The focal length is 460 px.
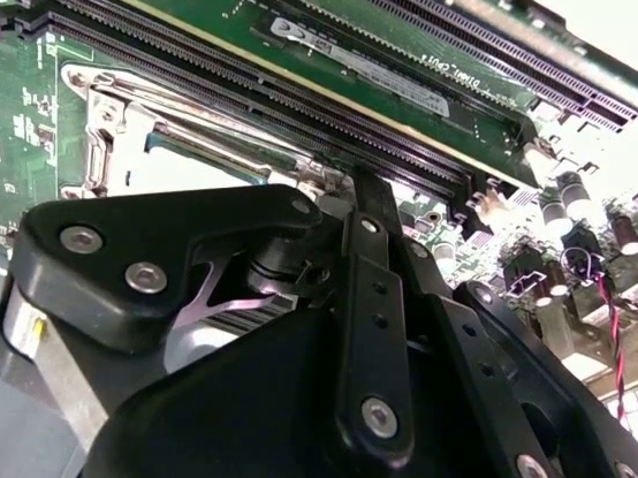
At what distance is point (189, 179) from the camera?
159mm

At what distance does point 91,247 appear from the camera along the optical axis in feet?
0.247

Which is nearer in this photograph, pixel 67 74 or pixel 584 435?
pixel 584 435

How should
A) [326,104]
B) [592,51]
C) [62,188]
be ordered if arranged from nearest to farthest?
1. [592,51]
2. [326,104]
3. [62,188]

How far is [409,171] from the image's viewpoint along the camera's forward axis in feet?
0.481

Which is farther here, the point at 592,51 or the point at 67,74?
the point at 67,74

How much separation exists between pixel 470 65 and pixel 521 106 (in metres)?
0.021

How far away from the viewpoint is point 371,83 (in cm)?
10.8

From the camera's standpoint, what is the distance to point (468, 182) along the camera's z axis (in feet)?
0.469

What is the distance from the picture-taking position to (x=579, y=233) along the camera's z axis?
0.157 meters

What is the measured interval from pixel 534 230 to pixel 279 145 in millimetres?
96

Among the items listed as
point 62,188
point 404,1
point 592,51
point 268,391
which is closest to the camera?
point 592,51

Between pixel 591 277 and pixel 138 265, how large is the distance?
141mm

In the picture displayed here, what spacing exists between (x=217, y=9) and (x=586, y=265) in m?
0.137

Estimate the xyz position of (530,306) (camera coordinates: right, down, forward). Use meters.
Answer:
(0.090, 0.029, 0.192)

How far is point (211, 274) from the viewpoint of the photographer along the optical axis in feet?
0.356

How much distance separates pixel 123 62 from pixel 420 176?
0.097 m

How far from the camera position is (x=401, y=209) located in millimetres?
165

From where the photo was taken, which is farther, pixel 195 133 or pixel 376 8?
pixel 195 133

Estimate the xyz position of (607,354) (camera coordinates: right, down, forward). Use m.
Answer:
(0.108, 0.043, 0.167)

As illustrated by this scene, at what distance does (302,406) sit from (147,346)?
27mm

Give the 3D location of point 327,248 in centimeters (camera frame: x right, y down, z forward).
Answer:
(0.2, 0.2, 11.8)

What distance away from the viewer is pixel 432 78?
12.2 cm
